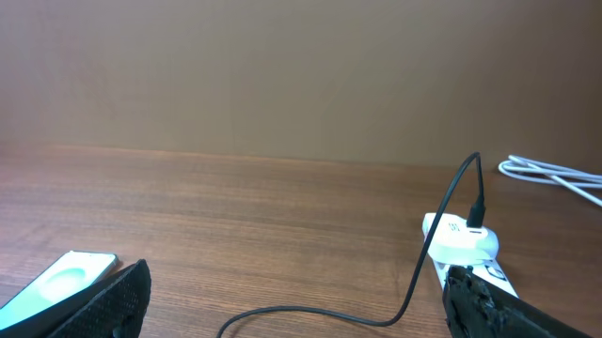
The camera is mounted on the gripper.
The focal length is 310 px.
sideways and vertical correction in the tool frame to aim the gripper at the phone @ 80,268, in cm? 24.8 cm left; 17.4 cm down.
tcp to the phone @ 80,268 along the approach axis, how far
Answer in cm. 19.0 cm.
